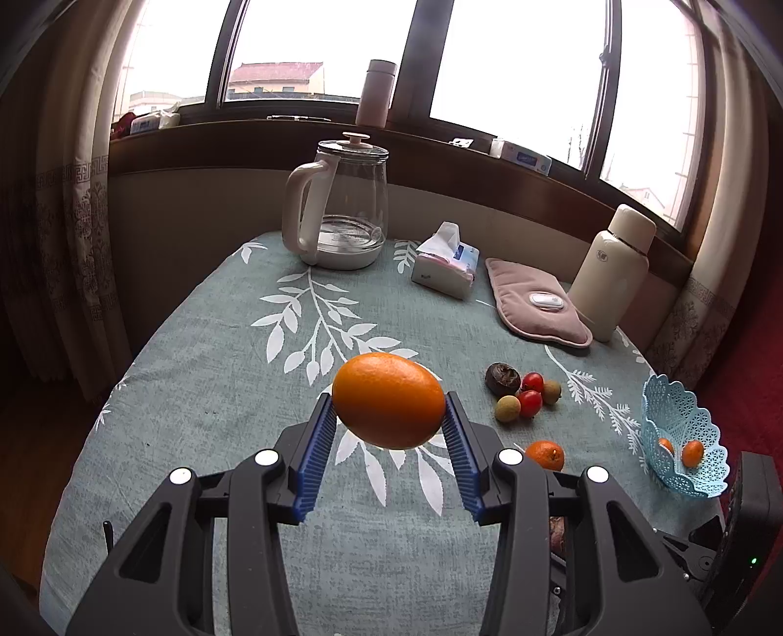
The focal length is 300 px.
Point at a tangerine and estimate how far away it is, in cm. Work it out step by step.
Location: (387, 398)
Edge pixels: (333, 382), (442, 419)
Apparent size = √((442 − 333)² + (419 − 382)²) = 115 px
Physical size ≈ 4.3 cm
Depth = focal length × physical size ÷ apparent size = 300 × 4.3 ÷ 115 = 11.2 cm
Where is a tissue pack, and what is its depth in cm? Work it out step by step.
Location: (447, 263)
Edge pixels: (418, 248), (476, 268)
Apparent size = √((476 − 418)² + (268 − 248)²) = 61 px
Physical size ≈ 9.9 cm
Depth = focal length × physical size ÷ apparent size = 300 × 9.9 ÷ 61 = 48.7 cm
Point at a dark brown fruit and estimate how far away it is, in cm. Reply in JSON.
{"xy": [501, 378], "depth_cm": 30.4}
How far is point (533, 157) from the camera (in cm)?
54.5
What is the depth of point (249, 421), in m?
0.220
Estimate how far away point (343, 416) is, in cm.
10.9
